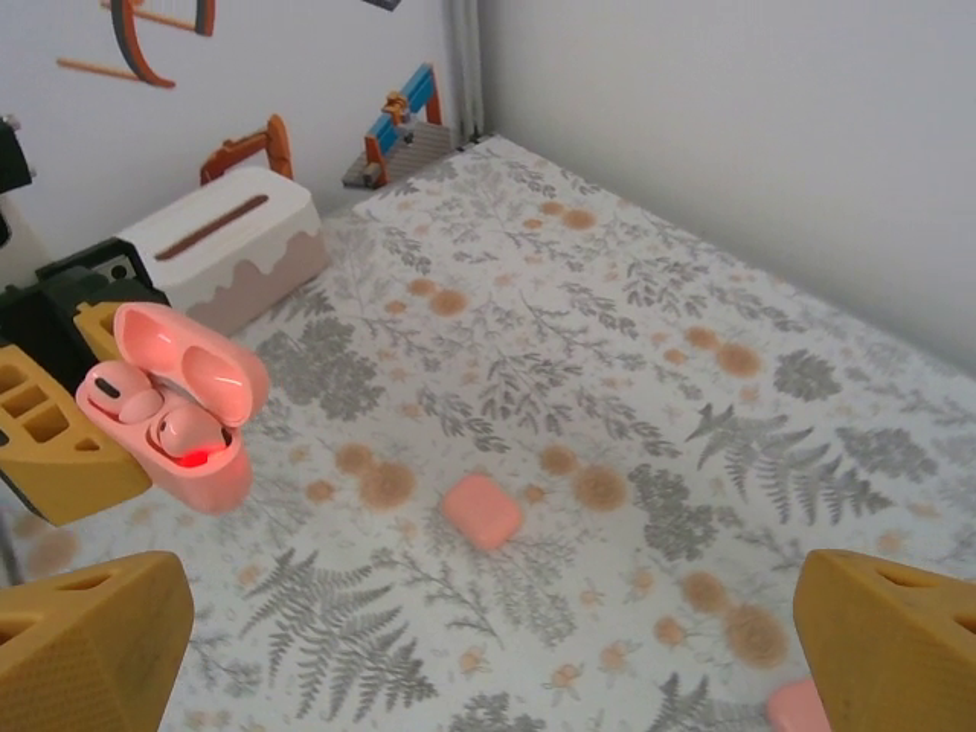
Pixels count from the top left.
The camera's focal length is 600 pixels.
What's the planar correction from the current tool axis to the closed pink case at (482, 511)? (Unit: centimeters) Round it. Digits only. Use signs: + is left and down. (1, 23)
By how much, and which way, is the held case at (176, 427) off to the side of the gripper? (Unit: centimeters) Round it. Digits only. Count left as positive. 9
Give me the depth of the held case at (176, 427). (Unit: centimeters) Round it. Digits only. 17
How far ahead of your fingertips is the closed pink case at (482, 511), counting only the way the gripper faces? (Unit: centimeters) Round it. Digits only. 29
